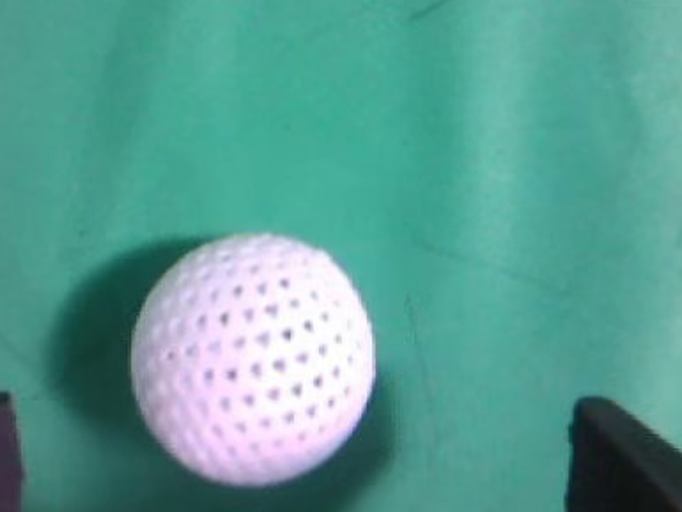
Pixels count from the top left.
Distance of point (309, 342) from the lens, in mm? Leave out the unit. 133
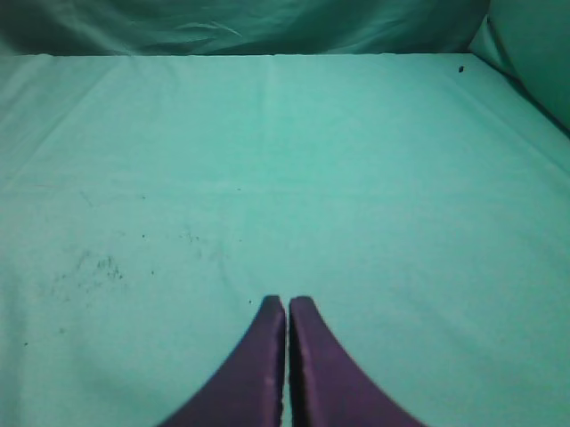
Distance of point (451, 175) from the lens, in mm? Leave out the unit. 406
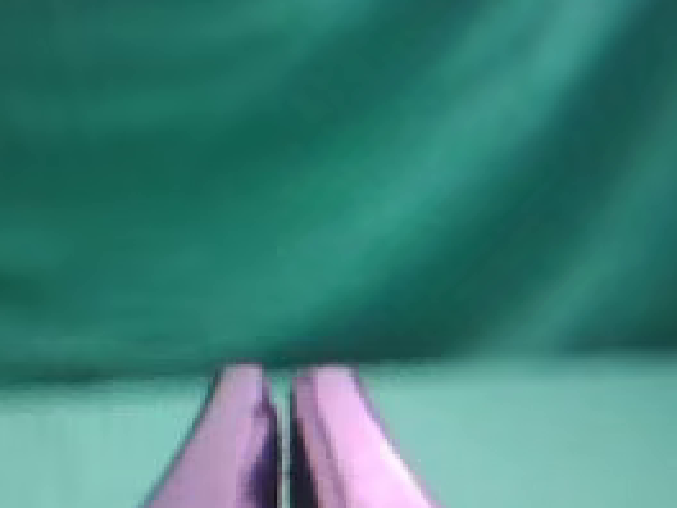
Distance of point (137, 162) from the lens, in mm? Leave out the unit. 768
